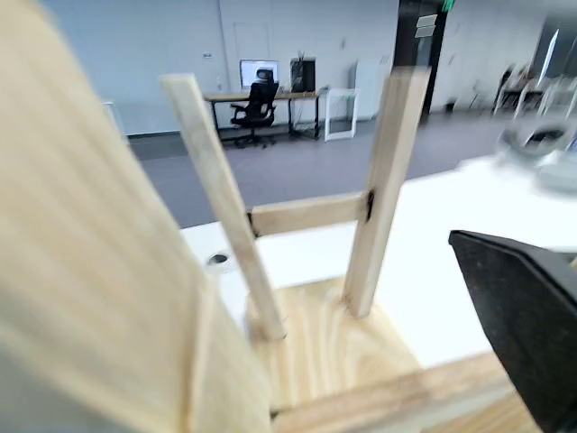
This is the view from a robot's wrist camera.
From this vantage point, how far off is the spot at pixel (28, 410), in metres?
About 0.056 m

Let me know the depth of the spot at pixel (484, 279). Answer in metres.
About 0.077 m

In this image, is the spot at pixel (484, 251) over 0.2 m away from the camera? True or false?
False

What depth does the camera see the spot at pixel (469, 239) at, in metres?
About 0.083 m

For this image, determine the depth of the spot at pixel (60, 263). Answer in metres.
About 0.068 m

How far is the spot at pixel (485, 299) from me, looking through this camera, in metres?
About 0.077 m

